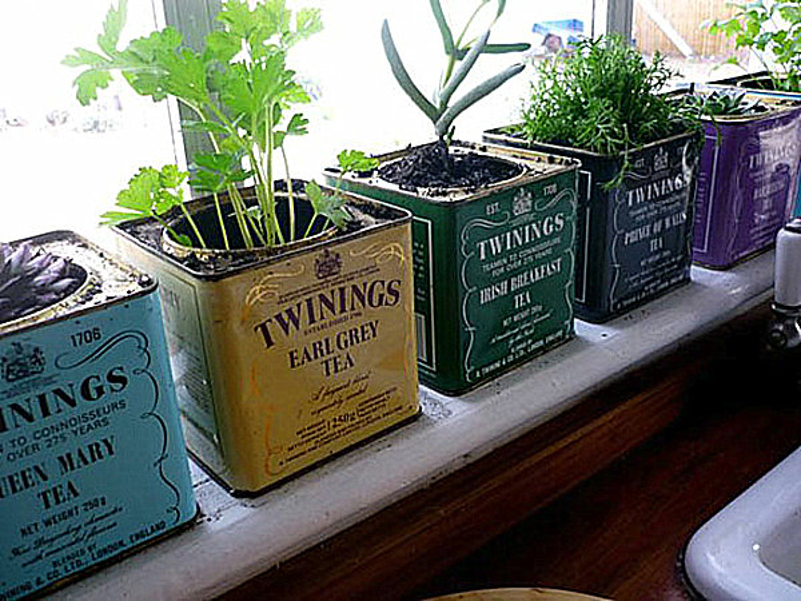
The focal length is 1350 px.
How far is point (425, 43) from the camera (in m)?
0.898
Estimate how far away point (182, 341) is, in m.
0.687
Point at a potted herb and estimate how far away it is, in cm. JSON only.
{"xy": [618, 170], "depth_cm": 81.2}
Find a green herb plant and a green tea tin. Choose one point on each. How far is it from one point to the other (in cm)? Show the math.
Green herb plant: at (602, 99), depth ≈ 82.5 cm
Green tea tin: at (489, 265), depth ≈ 76.0 cm
Gap across the image ≈ 12.7 cm
Depth gap = 82.5 − 76.0 = 6.5 cm
Straight-line distance = √(gap across the image² + depth gap²) = √(12.7² + 6.5²) = 14.3 cm
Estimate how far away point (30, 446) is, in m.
0.616
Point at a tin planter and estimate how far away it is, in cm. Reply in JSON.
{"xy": [287, 343], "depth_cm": 67.9}
